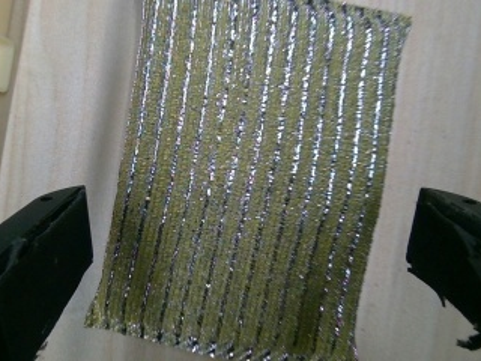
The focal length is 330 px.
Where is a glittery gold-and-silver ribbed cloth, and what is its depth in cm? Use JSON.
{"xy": [253, 166], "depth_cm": 12.1}
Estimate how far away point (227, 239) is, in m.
0.122
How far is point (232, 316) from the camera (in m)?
0.122
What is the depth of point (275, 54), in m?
0.121
